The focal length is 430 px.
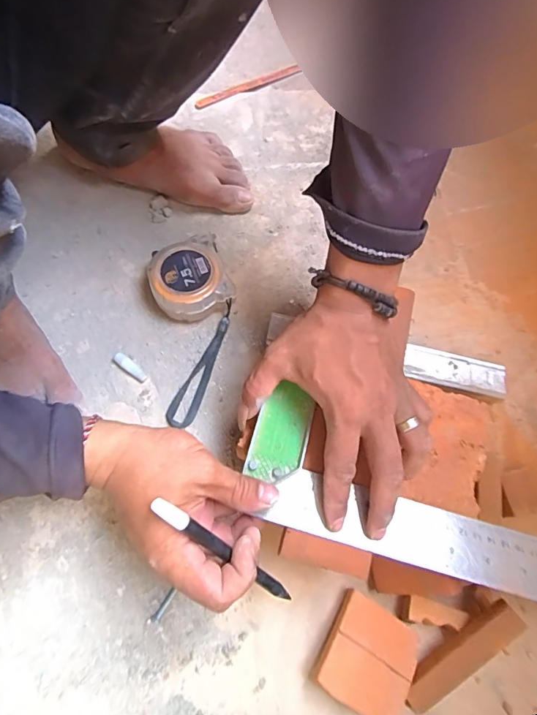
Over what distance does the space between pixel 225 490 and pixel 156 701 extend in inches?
6.91

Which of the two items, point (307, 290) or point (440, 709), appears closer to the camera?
point (440, 709)

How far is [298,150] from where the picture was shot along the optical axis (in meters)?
0.52

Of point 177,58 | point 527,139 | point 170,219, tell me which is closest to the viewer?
point 177,58

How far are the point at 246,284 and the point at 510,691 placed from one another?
1.338ft

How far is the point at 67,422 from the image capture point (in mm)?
262

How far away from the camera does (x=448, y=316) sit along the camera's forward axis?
44.7 centimetres

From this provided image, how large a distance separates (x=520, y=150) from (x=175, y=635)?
0.64 m

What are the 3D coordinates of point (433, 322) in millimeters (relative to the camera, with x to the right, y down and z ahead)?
(170, -37, 441)

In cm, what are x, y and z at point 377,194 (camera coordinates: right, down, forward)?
(6.4, -9.7, 25.0)

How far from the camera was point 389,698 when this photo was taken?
301 millimetres

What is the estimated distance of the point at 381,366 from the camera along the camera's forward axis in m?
0.30

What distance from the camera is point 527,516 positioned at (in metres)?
0.36

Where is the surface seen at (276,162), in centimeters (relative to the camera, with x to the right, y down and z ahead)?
(0.9, -23.5, 50.6)

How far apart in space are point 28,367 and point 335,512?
28.3 centimetres

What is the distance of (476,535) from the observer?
305mm

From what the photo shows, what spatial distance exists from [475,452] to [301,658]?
20.9cm

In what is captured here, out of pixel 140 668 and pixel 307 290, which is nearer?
pixel 140 668

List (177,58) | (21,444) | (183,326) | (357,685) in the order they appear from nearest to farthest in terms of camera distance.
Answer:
(21,444)
(357,685)
(177,58)
(183,326)

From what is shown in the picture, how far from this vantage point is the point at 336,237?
0.896ft

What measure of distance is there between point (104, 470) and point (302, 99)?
20.34 inches

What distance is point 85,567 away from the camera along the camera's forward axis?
0.34 meters

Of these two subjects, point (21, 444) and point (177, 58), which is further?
point (177, 58)
